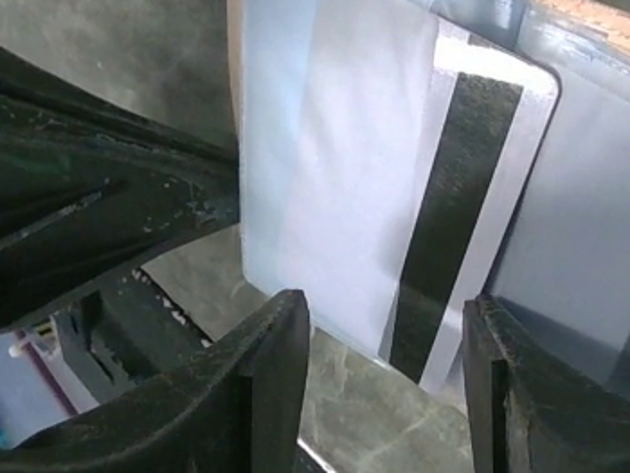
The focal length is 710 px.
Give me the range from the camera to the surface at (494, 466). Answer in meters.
about 0.092 metres
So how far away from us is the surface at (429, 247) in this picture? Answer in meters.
about 0.148 metres
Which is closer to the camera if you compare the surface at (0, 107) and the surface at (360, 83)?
the surface at (360, 83)
